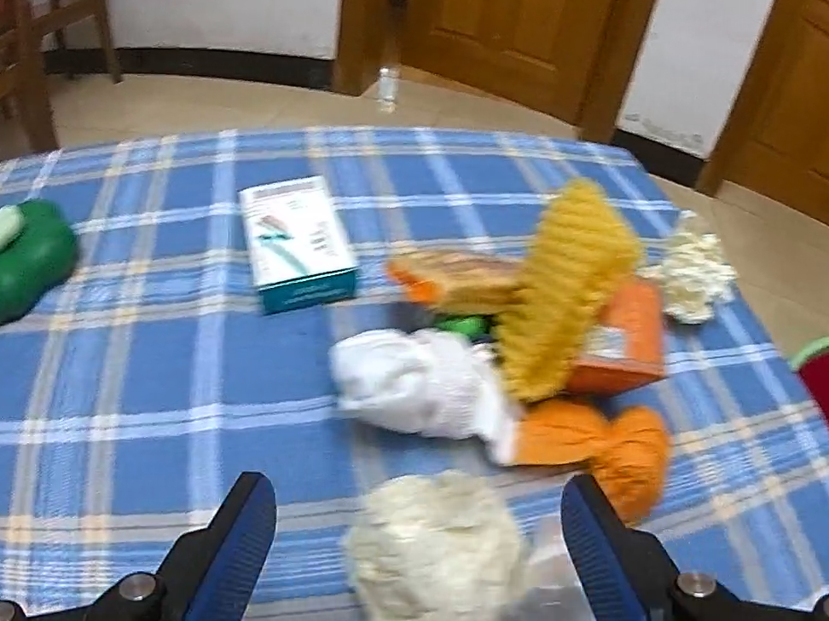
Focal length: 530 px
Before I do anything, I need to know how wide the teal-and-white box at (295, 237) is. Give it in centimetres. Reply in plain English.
Looks like 5.0 cm.
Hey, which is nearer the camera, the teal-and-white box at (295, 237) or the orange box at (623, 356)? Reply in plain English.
Pretty sure it's the orange box.
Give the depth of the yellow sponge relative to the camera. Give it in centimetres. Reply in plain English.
I'd say 18.4 cm.
